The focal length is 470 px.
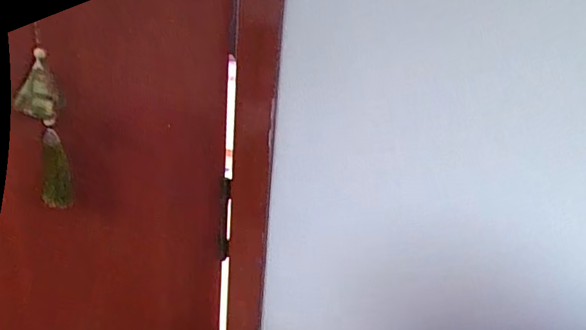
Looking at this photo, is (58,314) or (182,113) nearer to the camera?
(182,113)

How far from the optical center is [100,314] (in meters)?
0.827

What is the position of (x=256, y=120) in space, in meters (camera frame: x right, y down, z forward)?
(-0.046, -0.057, 0.605)

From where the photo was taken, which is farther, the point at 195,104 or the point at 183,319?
the point at 183,319

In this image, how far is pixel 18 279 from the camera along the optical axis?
820 millimetres

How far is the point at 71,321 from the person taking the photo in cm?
82.7

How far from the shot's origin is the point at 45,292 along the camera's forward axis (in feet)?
2.701

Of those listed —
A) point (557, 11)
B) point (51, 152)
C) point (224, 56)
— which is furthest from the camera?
point (224, 56)

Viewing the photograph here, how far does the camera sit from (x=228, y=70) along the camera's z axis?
1.926ft

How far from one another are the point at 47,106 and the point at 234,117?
0.758 ft

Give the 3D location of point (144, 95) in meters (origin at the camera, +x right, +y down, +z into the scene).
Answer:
(-0.217, -0.101, 0.691)

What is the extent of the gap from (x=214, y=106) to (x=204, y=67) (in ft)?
0.188

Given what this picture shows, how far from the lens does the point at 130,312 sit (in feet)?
2.713

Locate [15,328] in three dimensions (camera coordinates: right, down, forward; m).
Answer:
(-0.475, 0.279, 0.820)

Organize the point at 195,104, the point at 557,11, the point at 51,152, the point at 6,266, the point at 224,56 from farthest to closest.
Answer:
the point at 6,266 → the point at 195,104 → the point at 224,56 → the point at 51,152 → the point at 557,11

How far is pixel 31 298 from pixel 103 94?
394 millimetres

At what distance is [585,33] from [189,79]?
0.478m

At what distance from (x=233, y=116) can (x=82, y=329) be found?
49.3cm

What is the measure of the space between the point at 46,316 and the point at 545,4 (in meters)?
0.878

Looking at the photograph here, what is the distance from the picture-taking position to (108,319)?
0.827 metres

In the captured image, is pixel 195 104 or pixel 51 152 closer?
pixel 51 152

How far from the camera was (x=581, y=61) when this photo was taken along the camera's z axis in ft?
1.007

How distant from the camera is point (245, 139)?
640 mm
